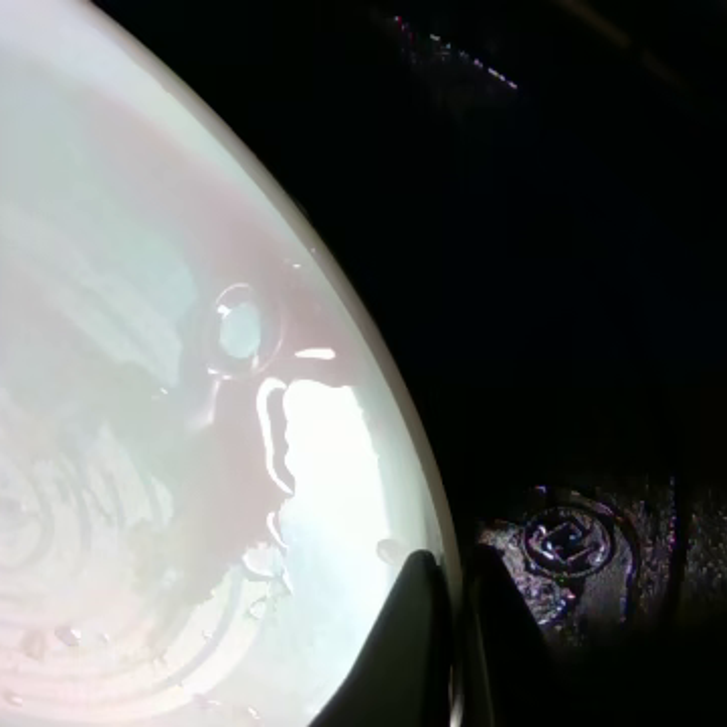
Q: is there a plate here
A: Yes
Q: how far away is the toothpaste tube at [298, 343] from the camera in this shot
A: No toothpaste tube in view
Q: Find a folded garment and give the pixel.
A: Folded garment not found
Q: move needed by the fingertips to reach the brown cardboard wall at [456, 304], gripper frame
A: Brown cardboard wall not found
